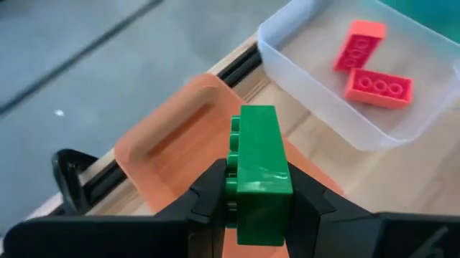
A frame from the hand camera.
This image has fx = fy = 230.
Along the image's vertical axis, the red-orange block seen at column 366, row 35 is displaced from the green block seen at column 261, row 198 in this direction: up.
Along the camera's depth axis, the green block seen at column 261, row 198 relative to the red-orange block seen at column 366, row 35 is closer.
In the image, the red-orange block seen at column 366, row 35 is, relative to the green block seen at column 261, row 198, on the right.
